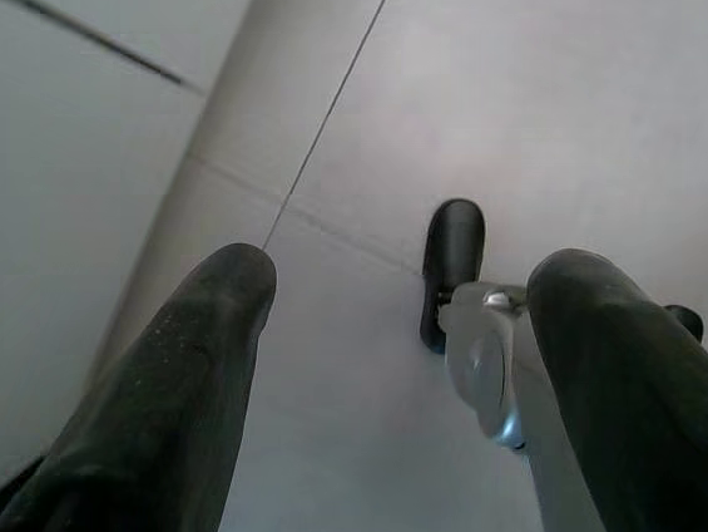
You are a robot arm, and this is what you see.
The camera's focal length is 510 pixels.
Prompt: By how much does the camera's distance to the surface at column 232, row 119 exceed its distance to the surface at column 208, row 355 (centimeters)? Leave out the unit.
Response: 57.1

Prompt: Figure out the depth difference between the surface at column 534, row 222 and the closer surface at column 199, row 77
Give it in centimeters. Leave out the unit.
Response: 10.0

Prompt: How far away does the surface at column 499, row 398 sit from the point where this was shot (centimeters)? Leave out the unit.
Response: 31.7

Prompt: What's the distance from my viewpoint to the surface at column 332, row 313 (centimeters)? Leave out the unit.
Response: 67.4

Prompt: How far is the surface at column 332, row 313 located from the surface at column 199, row 77 (centimeters)? Leave out the unit.
Response: 32.4

Prompt: Find the distance between the surface at column 499, row 398 and the surface at column 534, row 222. Give it in centimeters. Leave out the unit.
Response: 36.3

Prompt: What is the Euclidean distance between the surface at column 255, row 494 and the surface at column 232, row 119 (centimeters)? Leave out the unit.
Response: 52.1

